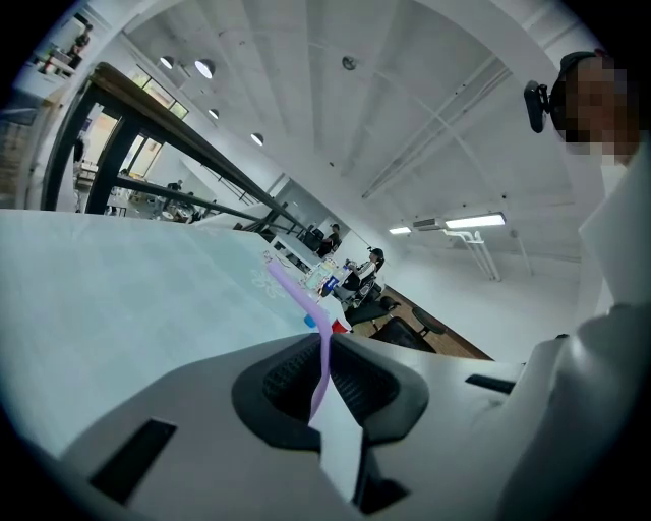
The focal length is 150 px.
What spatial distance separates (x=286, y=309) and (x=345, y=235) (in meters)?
5.760

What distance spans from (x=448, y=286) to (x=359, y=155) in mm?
4510

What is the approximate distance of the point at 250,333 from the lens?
31.7 cm

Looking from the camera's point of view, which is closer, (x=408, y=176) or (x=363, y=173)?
(x=408, y=176)

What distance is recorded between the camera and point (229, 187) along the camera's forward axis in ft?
16.698

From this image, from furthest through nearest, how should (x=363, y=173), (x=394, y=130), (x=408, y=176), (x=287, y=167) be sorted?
(x=287, y=167), (x=363, y=173), (x=408, y=176), (x=394, y=130)

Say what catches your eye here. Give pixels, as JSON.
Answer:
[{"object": "pale purple bendy straw", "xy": [295, 297]}]

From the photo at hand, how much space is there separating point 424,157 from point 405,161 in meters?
0.512

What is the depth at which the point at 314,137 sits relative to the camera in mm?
4541

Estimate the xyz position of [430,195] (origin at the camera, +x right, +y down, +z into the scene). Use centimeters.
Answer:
(263.5, -155.5, 323.4)

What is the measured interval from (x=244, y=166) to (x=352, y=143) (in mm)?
4220

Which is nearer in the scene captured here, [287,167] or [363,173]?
[363,173]

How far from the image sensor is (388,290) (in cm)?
595.0

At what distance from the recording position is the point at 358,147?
12.154ft

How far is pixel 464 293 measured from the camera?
2.946 meters

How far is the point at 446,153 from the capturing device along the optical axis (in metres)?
2.019

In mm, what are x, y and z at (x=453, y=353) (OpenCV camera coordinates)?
(2640, 1967, 2313)

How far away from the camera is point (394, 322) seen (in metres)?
1.324
